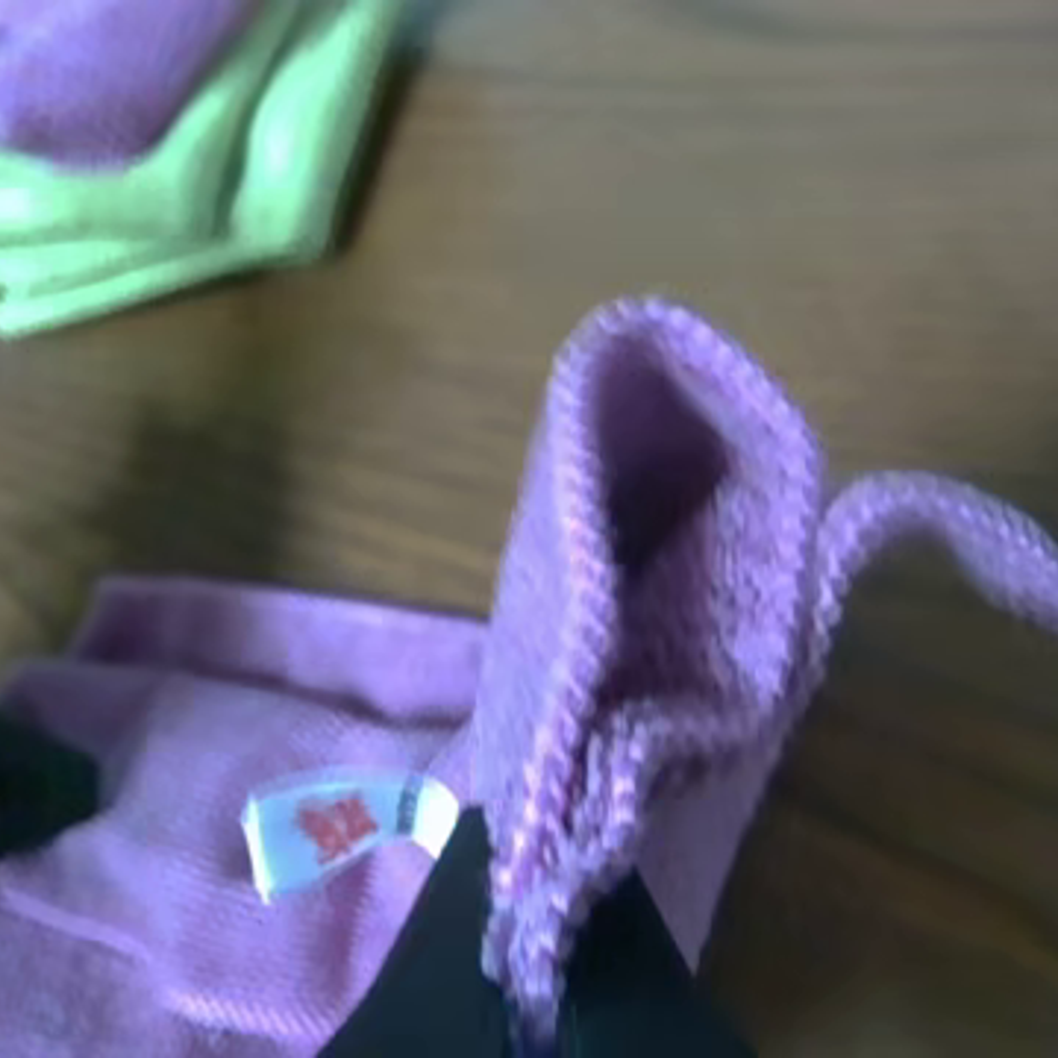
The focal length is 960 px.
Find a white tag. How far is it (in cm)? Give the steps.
Position in the image: (324, 818)
Opposite edges: (248, 846), (450, 793)
Apparent span = √((450 - 248)² + (846 - 793)²) = 209 px
Physical span ≈ 4.4 cm
Distance from the camera = focal length · physical span / apparent span = 960 · 4.4 / 209 = 20.2 cm
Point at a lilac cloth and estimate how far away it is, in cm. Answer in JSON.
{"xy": [48, 77], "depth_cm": 27.5}
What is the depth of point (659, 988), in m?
0.063
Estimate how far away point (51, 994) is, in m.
0.210
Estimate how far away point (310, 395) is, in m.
0.281
